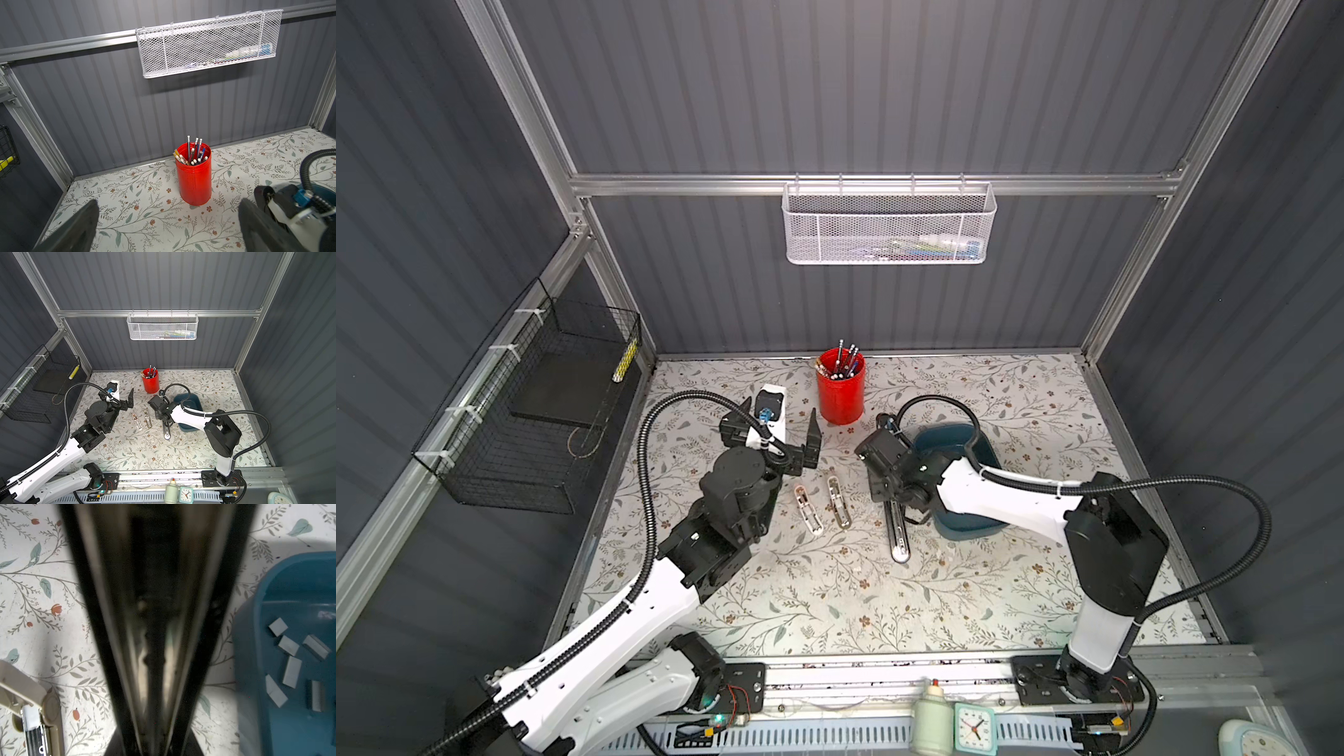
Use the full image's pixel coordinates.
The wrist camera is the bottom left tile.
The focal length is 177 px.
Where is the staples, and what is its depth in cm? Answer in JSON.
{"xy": [291, 672], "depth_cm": 17.3}
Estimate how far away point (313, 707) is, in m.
0.168
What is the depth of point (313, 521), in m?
0.209
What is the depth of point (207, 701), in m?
0.174
